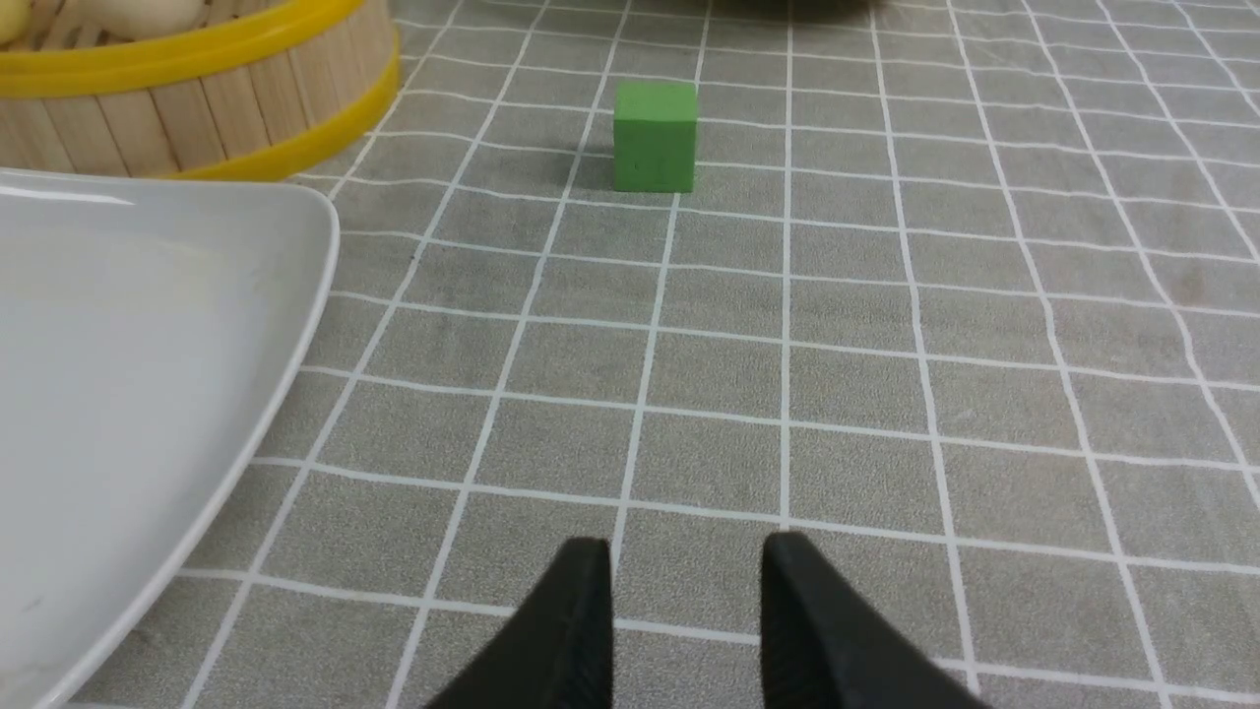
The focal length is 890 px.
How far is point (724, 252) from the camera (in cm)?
33.8
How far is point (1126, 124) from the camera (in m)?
0.420
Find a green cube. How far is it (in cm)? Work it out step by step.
Position in the image: (658, 109)
Edge pixels: (654, 191), (656, 82)
Span in pixels = √((656 - 654)² + (191 - 82)²) = 109 px
True span ≈ 4.3 cm
Depth = focal length · true span / span in pixels = 890 · 4.3 / 109 = 35.1 cm
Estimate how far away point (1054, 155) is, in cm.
39.8
